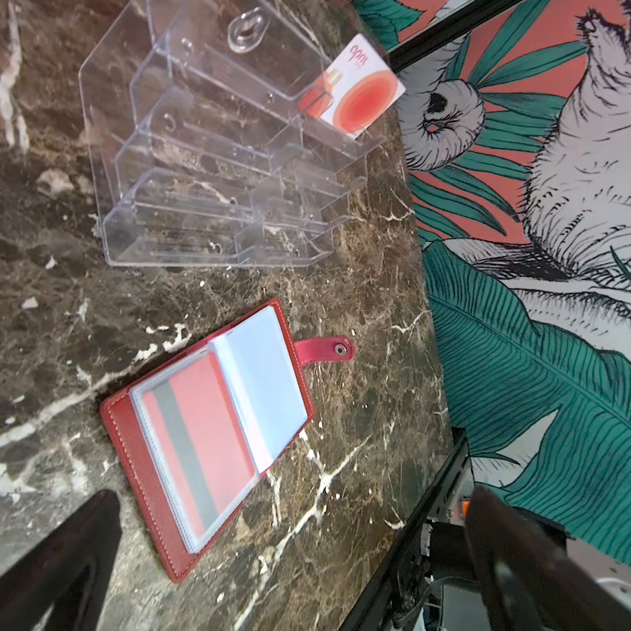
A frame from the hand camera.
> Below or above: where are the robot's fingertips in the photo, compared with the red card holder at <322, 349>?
In the photo, the robot's fingertips are below the red card holder at <322, 349>.
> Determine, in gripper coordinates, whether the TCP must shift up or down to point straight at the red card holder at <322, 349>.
In the gripper frame, the vertical direction toward the red card holder at <322, 349> is down.
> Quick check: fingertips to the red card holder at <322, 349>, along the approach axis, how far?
The red card holder at <322, 349> is 19.4 centimetres ahead.
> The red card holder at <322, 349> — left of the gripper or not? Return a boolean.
False
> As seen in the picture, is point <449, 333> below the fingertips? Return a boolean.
False.
